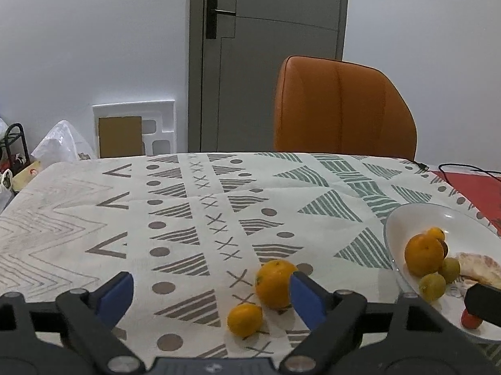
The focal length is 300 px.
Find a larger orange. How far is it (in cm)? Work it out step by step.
Pixel: (272, 278)
Opposite edges: (268, 307), (279, 259)
Span in the image = sqrt((279 - 268)**2 + (307 - 259)**2) = 49 px
Physical span ~ 3.9 cm
Distance = focal length * physical span / span in the image = 300 * 3.9 / 49 = 23.9 cm
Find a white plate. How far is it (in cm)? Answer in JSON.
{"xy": [409, 220], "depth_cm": 28.7}
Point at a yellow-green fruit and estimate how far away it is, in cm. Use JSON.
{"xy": [432, 286], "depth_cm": 20.8}
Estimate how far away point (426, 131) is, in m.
0.97
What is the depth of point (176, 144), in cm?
166.7
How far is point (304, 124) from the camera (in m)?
0.67
